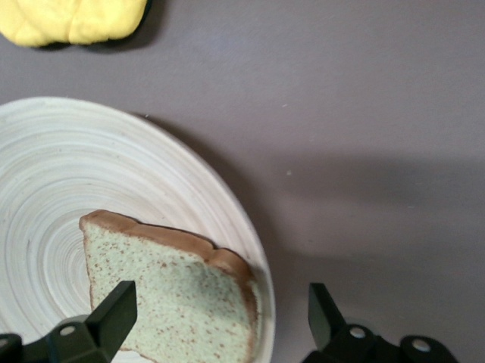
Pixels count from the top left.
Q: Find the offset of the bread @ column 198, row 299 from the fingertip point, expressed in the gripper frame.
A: Left by 19 millimeters; down by 20 millimeters; forward by 26 millimeters
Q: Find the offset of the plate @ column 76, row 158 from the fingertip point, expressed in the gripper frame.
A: Left by 112 millimeters; up by 71 millimeters; forward by 60 millimeters
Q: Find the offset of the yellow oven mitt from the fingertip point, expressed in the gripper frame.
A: Left by 137 millimeters; up by 166 millimeters; forward by 60 millimeters
